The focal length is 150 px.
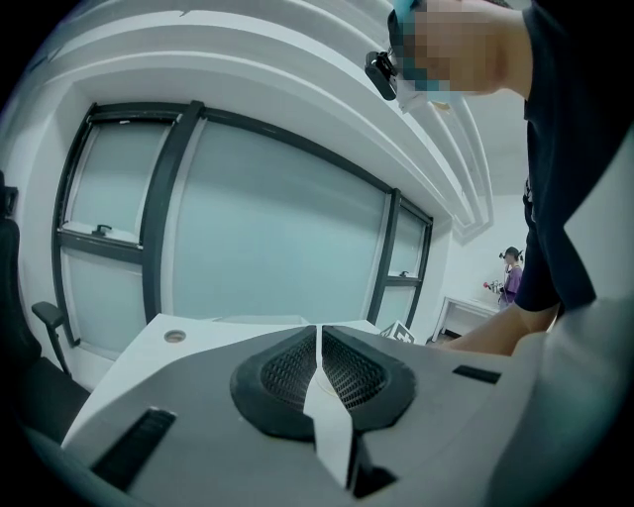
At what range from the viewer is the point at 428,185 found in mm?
1149

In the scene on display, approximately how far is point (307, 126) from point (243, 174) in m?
0.486

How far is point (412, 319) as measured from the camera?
1.794m

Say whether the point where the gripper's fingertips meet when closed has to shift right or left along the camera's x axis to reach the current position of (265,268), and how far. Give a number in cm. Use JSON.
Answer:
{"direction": "left", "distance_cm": 34.2}

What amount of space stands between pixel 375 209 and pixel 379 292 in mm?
794

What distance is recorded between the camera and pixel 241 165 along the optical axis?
0.762 meters

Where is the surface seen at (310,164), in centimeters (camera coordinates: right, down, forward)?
(-5.5, -62.0, 96.2)

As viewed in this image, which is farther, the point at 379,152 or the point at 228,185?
the point at 379,152

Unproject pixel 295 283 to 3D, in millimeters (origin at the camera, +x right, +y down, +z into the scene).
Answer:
(-159, 218, 1029)

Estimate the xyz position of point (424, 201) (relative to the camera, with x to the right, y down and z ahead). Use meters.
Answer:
(1.146, -0.555, 1.370)

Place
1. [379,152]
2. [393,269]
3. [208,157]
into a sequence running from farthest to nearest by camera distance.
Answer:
[393,269]
[379,152]
[208,157]

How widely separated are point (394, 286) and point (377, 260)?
470 mm

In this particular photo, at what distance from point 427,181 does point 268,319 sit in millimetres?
1790

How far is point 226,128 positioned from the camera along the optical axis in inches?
26.45

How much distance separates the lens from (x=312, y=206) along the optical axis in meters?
1.011

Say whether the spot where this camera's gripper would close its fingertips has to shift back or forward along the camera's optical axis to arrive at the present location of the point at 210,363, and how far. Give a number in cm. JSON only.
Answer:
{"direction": "back", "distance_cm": 5.4}

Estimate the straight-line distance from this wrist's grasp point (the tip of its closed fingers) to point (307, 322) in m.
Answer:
1.127

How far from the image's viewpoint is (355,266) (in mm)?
1271

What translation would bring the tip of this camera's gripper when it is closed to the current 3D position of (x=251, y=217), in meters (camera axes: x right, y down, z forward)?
(-0.410, -0.266, 0.728)

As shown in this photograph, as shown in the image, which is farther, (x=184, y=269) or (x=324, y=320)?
(x=324, y=320)

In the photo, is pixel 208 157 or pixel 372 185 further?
pixel 372 185

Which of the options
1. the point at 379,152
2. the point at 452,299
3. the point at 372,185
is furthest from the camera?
the point at 452,299

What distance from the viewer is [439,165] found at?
3.374 ft

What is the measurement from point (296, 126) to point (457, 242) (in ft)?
8.558

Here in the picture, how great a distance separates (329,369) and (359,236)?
1.220 m

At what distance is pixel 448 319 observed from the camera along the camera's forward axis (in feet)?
6.725

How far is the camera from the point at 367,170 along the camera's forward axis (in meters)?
1.129
